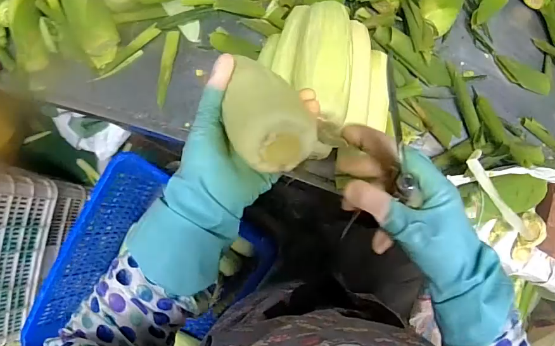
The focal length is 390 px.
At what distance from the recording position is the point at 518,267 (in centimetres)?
53.9

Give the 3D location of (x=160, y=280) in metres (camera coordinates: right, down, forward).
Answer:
(-0.102, 0.094, 0.322)

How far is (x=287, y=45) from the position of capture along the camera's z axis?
50.1 cm

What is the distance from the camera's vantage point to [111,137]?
1.312 metres

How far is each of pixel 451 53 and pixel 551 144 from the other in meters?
0.230

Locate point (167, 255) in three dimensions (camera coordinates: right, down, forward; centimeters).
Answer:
(-9.6, 7.1, 32.6)

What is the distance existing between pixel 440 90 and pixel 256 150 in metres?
0.438

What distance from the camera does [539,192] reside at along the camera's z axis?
1.649 ft

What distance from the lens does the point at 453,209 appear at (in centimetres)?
30.0

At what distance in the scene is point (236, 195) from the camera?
1.151ft

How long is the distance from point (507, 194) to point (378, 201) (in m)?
0.321

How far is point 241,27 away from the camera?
2.089 feet

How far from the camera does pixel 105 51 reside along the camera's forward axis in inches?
25.34

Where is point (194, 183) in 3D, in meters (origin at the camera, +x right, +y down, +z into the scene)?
(-0.071, 0.008, 0.332)

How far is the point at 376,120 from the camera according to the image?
20.84 inches
